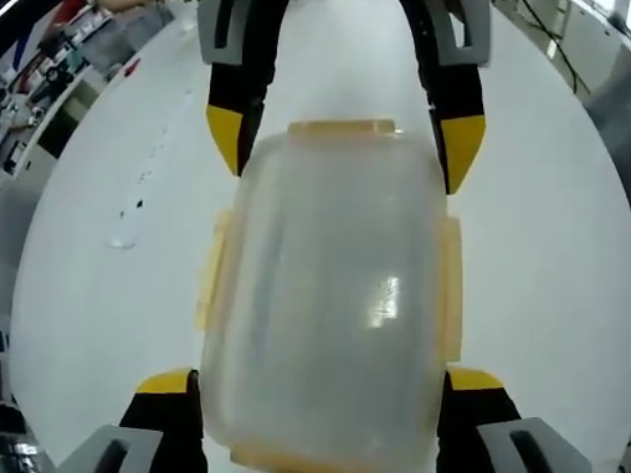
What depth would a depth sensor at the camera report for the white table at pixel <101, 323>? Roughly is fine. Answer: 21 cm.
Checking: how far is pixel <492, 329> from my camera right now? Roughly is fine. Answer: 14 cm.
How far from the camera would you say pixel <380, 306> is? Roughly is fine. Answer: 12 cm.
